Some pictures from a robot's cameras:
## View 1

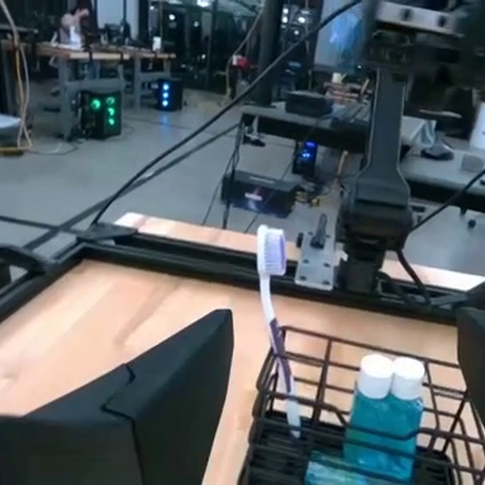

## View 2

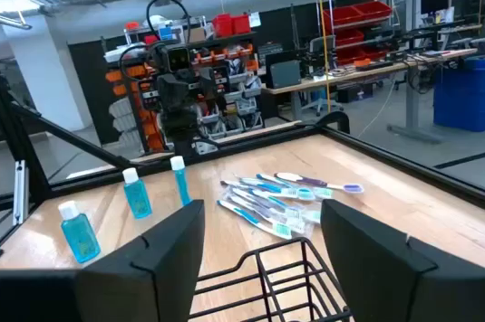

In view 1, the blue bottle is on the right.
